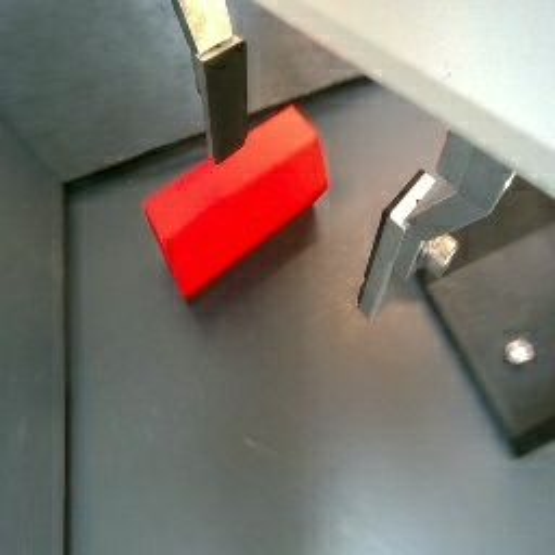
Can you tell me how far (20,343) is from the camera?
0.564 ft

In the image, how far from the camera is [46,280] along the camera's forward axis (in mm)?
198

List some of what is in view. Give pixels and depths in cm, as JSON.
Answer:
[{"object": "dark floor", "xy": [261, 456], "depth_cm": 16.8}, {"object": "fixture", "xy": [504, 358], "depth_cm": 17.5}]

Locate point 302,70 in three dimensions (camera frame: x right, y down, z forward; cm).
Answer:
(2.5, -12.4, 26.6)

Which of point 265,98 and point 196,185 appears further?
point 265,98

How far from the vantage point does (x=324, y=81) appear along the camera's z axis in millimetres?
271

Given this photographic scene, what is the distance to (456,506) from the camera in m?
0.155

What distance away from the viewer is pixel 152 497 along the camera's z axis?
16.2cm

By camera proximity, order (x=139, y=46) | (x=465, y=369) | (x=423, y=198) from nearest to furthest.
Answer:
(x=423, y=198)
(x=465, y=369)
(x=139, y=46)

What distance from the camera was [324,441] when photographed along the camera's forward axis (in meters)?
0.170

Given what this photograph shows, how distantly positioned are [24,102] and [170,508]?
0.221m

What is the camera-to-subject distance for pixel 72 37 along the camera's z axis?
23.0 cm

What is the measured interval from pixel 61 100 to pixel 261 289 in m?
0.172

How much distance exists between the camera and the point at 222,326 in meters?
0.199

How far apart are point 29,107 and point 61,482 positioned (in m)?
0.188

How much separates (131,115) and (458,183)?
22.6 centimetres

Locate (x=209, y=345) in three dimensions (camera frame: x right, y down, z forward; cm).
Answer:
(-3.5, 2.8, 19.4)

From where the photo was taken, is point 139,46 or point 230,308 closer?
point 230,308
